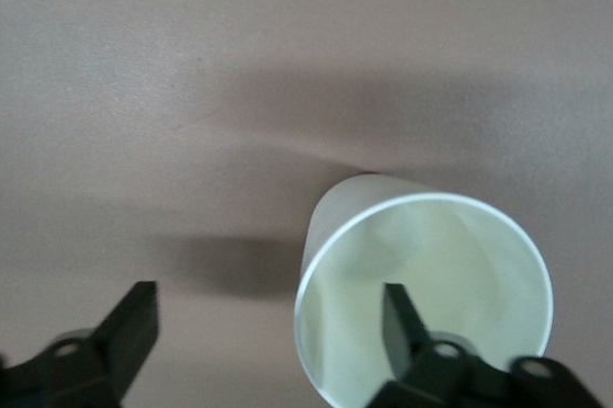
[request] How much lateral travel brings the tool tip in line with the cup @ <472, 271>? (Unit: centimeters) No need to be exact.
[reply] That's 8 centimeters right.
